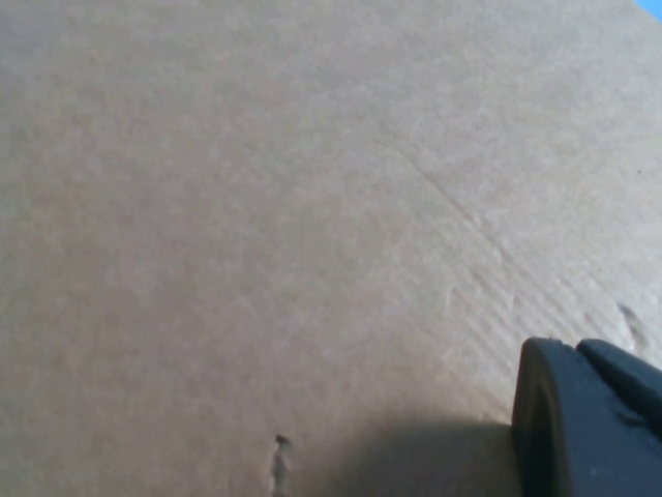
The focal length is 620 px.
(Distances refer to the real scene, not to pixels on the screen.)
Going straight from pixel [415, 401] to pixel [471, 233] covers 5 centimeters.
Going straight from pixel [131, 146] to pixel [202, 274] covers 4 centimeters.
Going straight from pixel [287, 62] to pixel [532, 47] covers 10 centimeters.
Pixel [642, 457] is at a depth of 8 centimeters.
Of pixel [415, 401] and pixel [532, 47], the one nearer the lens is pixel [415, 401].
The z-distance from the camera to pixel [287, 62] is 18 centimeters.
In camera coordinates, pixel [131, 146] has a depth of 15 centimeters.
